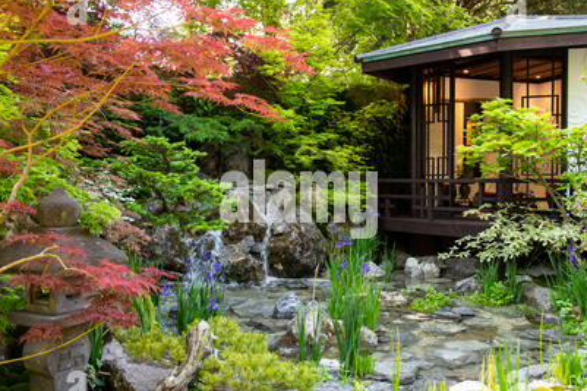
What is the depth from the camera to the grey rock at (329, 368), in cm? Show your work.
Opposite edges: (319, 365), (340, 365)
True span across the view ≈ 16.7 cm
Apparent span = 340 - 319 = 21 px
Focal length ≈ 510 px
Depth = focal length · true span / apparent span = 510 · 16.7 / 21 = 405.6 cm
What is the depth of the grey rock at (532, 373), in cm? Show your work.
Opposite edges: (518, 374), (550, 371)
True span across the view ≈ 24.7 cm
Apparent span = √((550 - 518)² + (374 - 371)²) = 32 px
Depth = focal length · true span / apparent span = 510 · 24.7 / 32 = 393.7 cm
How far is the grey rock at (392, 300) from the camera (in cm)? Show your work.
Opposite edges: (380, 299), (408, 299)
True span across the view ≈ 37.3 cm
Apparent span = 408 - 380 = 28 px
Depth = focal length · true span / apparent span = 510 · 37.3 / 28 = 679.4 cm
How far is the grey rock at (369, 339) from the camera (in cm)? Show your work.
Opposite edges: (367, 327), (367, 350)
True span across the view ≈ 22.7 cm
Apparent span = 350 - 327 = 23 px
Depth = focal length · true span / apparent span = 510 · 22.7 / 23 = 503.3 cm
